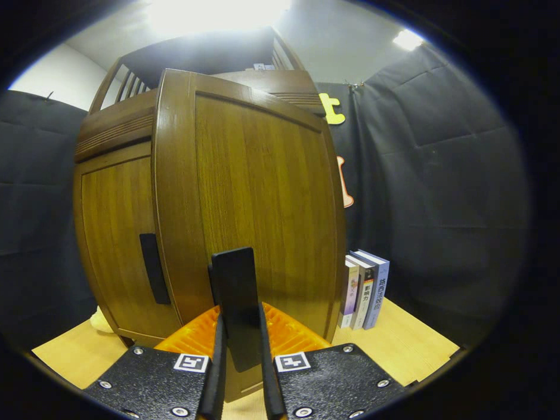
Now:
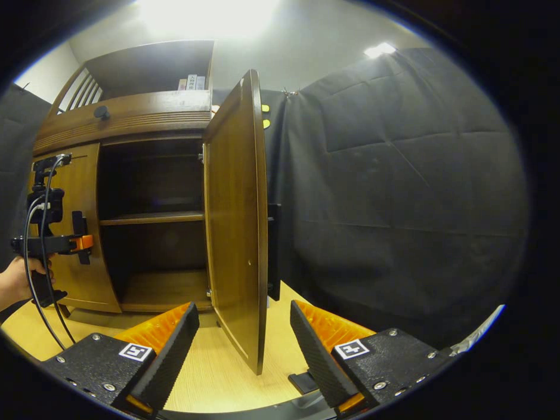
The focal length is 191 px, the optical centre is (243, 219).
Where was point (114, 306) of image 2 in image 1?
hidden
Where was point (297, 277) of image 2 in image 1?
[396, 289]
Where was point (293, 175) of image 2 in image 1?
[384, 173]
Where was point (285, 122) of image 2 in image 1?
[359, 116]
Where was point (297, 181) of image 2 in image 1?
[390, 179]
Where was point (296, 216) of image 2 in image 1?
[392, 220]
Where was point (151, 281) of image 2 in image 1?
hidden
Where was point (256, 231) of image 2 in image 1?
moved
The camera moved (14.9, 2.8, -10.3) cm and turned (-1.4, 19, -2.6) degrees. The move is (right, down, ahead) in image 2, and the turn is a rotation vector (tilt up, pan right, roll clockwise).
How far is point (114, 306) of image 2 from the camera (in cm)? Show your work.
Same point in image 1: hidden, so can't triangulate
Depth ≈ 40.0 cm
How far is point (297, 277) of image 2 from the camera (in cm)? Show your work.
Same point in image 1: (396, 289)
Lens distortion: too large to triangulate
Depth ≈ 95.5 cm
